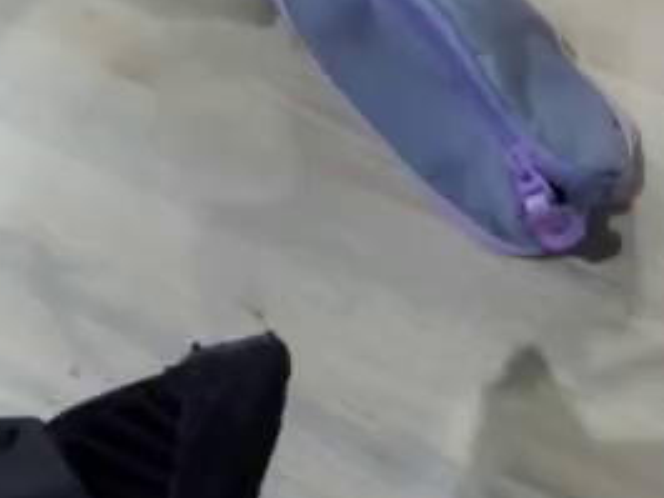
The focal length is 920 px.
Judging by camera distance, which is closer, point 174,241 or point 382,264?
point 382,264

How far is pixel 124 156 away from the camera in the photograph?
46.7 cm

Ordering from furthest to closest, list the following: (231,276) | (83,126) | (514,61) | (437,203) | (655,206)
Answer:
1. (83,126)
2. (231,276)
3. (437,203)
4. (655,206)
5. (514,61)

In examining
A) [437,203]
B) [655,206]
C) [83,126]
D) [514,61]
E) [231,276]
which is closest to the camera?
[514,61]

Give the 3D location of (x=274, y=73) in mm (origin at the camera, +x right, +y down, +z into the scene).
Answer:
(-25, -82, 444)

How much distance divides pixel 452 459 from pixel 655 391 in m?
0.094

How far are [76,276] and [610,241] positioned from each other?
0.256 m

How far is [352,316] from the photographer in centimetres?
42.1

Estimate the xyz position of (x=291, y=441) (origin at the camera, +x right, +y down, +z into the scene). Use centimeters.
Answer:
(-1.8, 8.8, 42.5)

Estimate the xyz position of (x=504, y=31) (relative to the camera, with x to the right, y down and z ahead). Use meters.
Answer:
(0.062, -0.079, 0.329)

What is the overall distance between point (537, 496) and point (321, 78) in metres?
0.214

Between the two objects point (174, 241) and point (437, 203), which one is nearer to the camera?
point (437, 203)

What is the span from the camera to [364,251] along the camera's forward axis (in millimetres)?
422

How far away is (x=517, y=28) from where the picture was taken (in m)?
0.336

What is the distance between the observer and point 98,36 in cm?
47.7

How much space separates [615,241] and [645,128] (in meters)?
0.051

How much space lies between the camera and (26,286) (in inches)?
18.83

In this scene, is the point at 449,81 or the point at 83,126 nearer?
the point at 449,81

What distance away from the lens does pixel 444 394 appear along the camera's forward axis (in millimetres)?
403

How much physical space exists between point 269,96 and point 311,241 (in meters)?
0.072

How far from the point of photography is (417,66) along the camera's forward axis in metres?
0.336

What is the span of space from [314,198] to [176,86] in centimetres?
8.9

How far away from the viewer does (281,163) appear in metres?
0.439
